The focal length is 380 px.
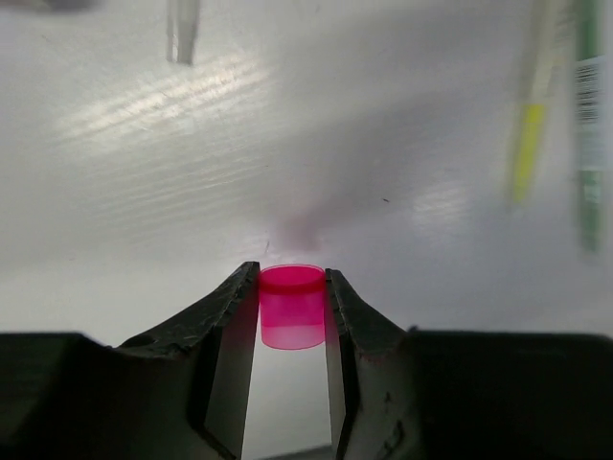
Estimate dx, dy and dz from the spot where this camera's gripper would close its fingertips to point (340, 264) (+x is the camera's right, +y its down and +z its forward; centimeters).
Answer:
(2.4, 0.0, 4.9)

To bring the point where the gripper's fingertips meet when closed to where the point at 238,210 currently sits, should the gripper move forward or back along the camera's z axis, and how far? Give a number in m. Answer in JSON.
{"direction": "forward", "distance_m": 0.037}

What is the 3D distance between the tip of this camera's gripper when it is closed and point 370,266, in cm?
6.4

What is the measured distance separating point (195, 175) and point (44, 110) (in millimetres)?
72

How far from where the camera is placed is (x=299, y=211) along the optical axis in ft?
0.62

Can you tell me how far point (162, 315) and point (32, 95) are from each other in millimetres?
122

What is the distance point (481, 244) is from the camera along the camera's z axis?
0.645 ft

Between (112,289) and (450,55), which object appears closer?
(450,55)

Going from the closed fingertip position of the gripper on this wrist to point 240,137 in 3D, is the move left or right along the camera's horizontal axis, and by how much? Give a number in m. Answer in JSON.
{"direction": "left", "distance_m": 0.024}

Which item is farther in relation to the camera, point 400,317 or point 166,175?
point 400,317

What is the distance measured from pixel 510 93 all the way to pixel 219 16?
5.23 inches

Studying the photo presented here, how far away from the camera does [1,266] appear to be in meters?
0.19

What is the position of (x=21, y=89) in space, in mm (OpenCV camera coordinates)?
(-126, -63, 164)

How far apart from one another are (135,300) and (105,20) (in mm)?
135

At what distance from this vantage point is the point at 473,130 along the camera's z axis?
17.5 cm

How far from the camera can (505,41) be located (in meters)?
0.16

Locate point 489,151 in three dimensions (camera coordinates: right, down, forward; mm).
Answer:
(88, -39, 179)

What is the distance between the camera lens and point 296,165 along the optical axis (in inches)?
7.06

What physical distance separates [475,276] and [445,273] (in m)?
0.02

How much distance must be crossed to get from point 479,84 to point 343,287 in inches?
4.57

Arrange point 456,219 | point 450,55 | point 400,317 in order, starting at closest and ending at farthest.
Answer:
point 450,55, point 456,219, point 400,317

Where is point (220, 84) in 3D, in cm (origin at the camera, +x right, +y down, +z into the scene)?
(-3.8, -6.6, 16.6)

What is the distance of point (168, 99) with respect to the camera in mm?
167

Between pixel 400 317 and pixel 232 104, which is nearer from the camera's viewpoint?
pixel 232 104

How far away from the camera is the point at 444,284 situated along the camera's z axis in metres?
0.20

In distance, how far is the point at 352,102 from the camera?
0.17 m

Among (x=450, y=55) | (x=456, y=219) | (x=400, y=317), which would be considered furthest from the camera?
(x=400, y=317)
